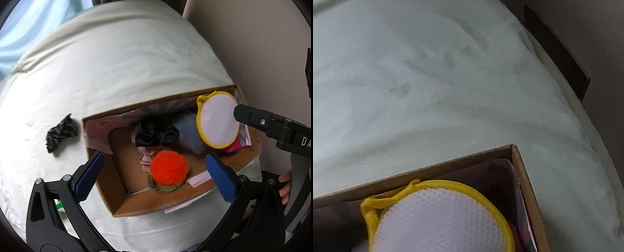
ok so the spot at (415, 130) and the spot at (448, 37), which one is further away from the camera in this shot The spot at (448, 37)
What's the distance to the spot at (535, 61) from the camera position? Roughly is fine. ~316 mm
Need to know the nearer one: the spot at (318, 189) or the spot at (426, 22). The spot at (318, 189)
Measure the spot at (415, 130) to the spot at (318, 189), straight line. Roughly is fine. ~136 mm
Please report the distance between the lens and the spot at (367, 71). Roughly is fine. ~340 mm
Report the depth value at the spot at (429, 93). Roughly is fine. ~310 mm
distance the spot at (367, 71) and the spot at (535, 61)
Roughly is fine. ~216 mm
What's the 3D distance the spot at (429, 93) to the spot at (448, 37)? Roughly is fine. ~93 mm
